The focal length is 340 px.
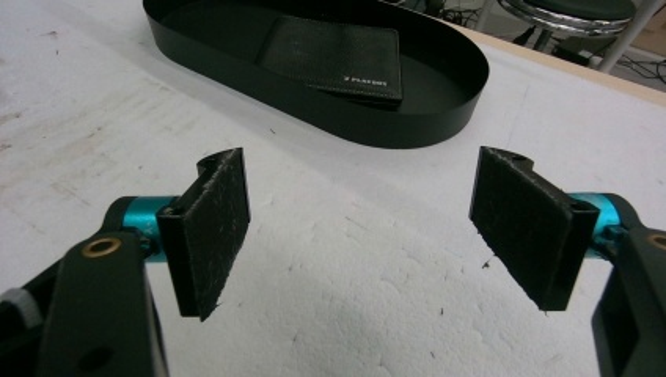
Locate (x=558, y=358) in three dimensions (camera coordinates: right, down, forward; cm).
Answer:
(9.9, 7.5, 14.9)

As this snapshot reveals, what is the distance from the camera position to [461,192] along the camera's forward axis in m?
0.209

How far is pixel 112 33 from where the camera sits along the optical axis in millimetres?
298

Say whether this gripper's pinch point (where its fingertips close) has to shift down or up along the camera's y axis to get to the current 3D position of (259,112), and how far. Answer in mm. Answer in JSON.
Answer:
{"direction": "up", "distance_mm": 60}

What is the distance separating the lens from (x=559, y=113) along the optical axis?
0.900ft

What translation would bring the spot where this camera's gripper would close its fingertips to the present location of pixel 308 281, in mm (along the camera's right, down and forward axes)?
(-20, 38, 51)

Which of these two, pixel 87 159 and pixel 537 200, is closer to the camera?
pixel 537 200

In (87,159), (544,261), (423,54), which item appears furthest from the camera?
(423,54)

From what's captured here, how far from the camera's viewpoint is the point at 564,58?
1.754 m

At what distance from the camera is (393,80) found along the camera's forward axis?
0.257m

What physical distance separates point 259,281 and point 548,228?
0.123 m

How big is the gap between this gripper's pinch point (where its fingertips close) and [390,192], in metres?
0.096

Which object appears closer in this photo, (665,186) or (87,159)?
(87,159)

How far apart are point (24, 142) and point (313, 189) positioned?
17.8 centimetres

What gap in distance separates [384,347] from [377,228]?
0.062 meters

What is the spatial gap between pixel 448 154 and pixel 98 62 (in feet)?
0.908

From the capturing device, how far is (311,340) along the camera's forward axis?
0.146m

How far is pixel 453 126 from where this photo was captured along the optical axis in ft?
0.757

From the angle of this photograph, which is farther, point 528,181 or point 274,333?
point 274,333

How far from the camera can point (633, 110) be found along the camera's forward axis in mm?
287

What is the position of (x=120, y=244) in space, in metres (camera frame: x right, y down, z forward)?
(-0.043, 0.011, 0.069)

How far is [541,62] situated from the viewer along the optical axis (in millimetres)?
359

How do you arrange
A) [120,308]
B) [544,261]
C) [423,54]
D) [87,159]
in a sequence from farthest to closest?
1. [423,54]
2. [87,159]
3. [544,261]
4. [120,308]

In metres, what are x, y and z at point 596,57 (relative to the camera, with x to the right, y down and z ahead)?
(1.277, -0.634, 1.642)

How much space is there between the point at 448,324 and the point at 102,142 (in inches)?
8.77

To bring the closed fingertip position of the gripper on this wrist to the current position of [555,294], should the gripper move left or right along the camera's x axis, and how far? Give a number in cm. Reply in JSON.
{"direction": "right", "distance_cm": 4.3}

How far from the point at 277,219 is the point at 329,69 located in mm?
131
